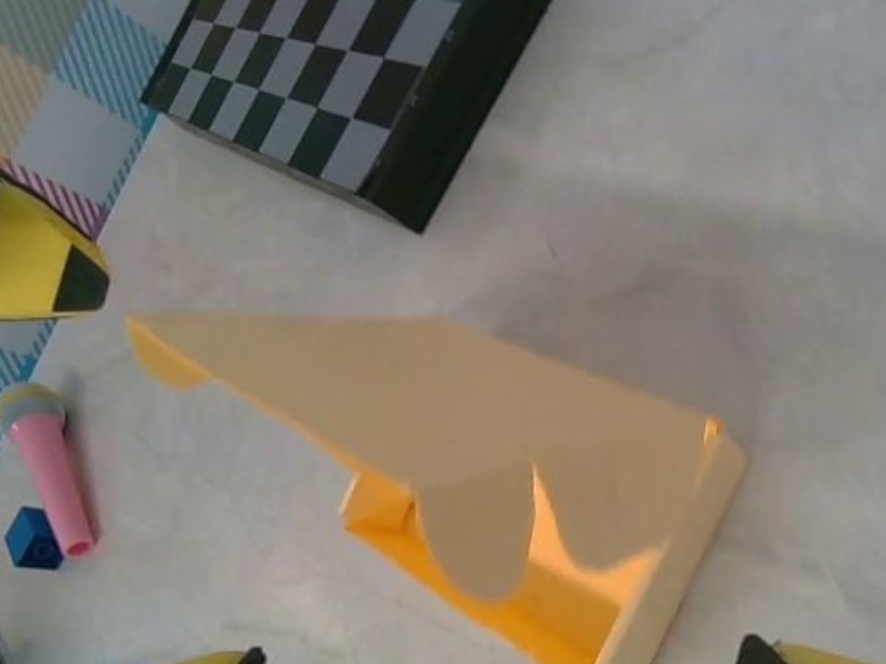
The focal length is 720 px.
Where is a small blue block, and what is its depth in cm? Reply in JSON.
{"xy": [30, 539], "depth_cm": 53.7}
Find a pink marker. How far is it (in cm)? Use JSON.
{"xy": [48, 480], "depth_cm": 55.0}
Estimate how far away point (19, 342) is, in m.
0.72
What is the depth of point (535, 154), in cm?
38.7
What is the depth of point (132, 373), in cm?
57.7
